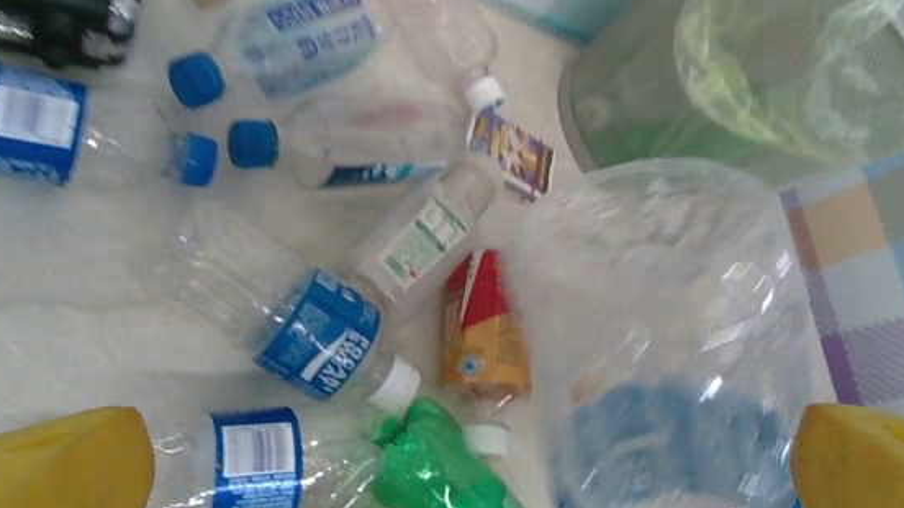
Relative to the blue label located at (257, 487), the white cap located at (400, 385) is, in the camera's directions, 6cm to the right, 3cm up and 7cm forward.
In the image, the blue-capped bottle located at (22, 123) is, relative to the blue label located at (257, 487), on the left.
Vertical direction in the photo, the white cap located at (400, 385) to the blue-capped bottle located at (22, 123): up.
